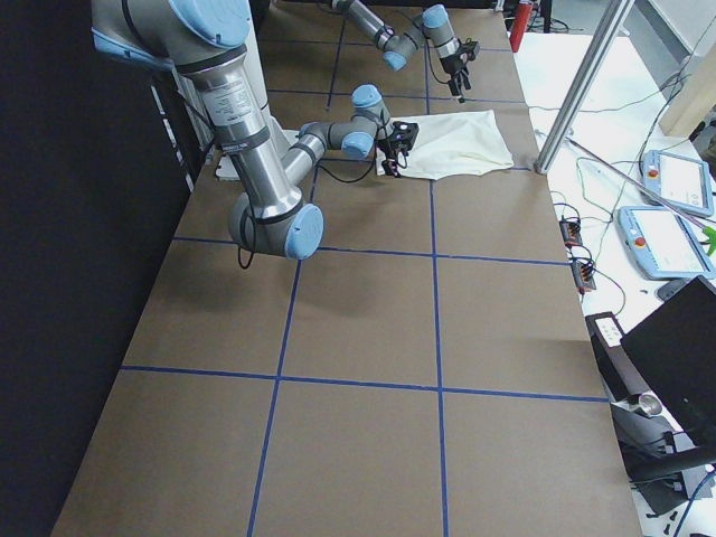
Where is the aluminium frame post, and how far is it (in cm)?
(576, 96), 118.9 cm
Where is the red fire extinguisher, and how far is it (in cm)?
(523, 19), 197.4 cm
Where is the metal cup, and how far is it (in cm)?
(651, 404), 106.3 cm
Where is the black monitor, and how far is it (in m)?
(676, 345), 0.860 m
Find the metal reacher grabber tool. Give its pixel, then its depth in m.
(708, 239), 1.329 m
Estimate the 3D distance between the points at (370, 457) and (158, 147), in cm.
103.7
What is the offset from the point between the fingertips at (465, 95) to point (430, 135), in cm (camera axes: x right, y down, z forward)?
-13.4, 15.1, -0.4
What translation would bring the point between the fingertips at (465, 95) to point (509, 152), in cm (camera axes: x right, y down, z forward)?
14.1, 22.8, -5.9
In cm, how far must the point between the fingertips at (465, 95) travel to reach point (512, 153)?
28.2
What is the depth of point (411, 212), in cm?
133.9
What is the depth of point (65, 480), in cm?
92.4
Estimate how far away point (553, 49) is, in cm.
212.2
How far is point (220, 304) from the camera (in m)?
1.140
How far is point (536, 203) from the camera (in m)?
1.358
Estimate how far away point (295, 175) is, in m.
1.043
